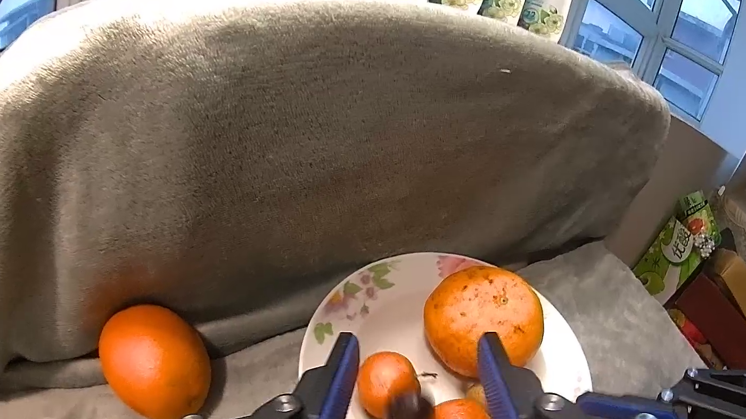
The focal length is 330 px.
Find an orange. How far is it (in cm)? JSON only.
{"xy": [476, 300], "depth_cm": 17.6}
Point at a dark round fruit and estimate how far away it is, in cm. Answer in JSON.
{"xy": [399, 413], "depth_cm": 14.3}
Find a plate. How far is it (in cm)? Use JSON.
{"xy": [378, 302], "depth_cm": 21.1}
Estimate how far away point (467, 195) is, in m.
0.205
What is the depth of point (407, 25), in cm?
11.3
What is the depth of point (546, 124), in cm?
18.9
